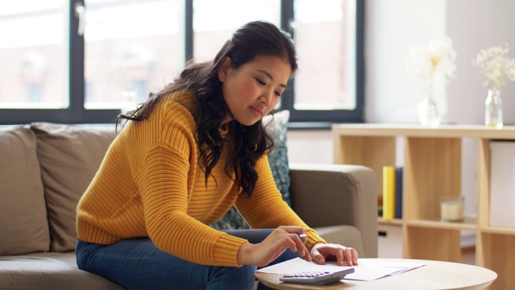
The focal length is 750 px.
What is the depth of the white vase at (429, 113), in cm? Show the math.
Edge pixels: (429, 96), (429, 127)
Actual span ≈ 13.3 cm
Span in pixels = 127 - 96 = 31 px
Distance from the camera = focal length · actual span / span in pixels = 750 · 13.3 / 31 = 321.8 cm
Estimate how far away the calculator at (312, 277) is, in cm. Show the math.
Edge pixels: (279, 280), (353, 272)
Actual span ≈ 14.5 cm
Span in pixels = √((353 - 279)² + (280 - 272)²) = 74 px
Distance from the camera = focal length · actual span / span in pixels = 750 · 14.5 / 74 = 147.0 cm
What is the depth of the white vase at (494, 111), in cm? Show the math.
Edge pixels: (493, 89), (493, 127)
Actual span ≈ 16.0 cm
Span in pixels = 127 - 89 = 38 px
Distance from the camera = focal length · actual span / span in pixels = 750 · 16.0 / 38 = 315.8 cm
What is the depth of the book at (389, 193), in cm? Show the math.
Edge pixels: (389, 165), (388, 220)
Actual span ≈ 23.8 cm
Span in pixels = √((389 - 388)² + (220 - 165)²) = 55 px
Distance from the camera = focal length · actual span / span in pixels = 750 · 23.8 / 55 = 324.5 cm
